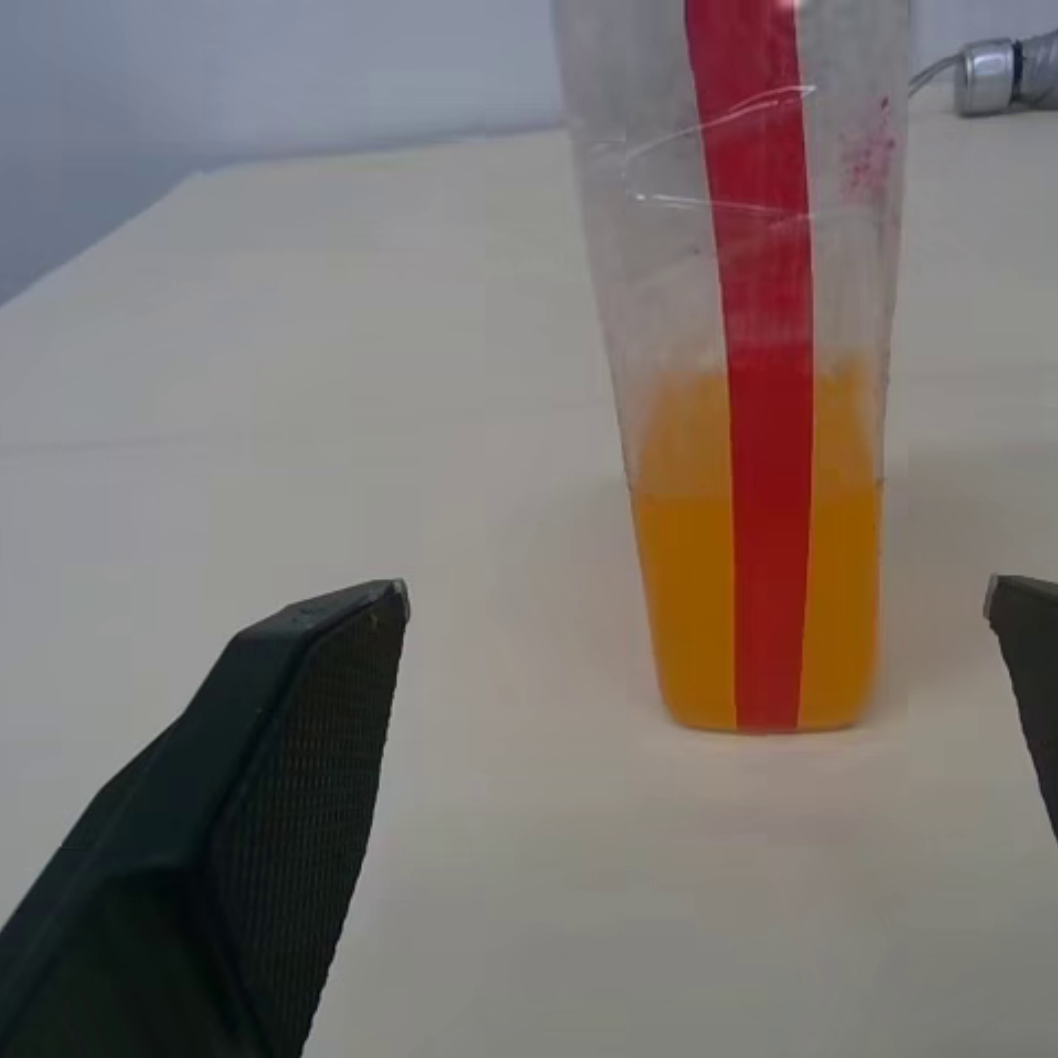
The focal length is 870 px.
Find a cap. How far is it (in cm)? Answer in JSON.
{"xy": [986, 71], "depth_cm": 47.5}
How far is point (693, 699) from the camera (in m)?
0.169
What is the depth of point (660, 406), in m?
0.142
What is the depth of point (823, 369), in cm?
13.3
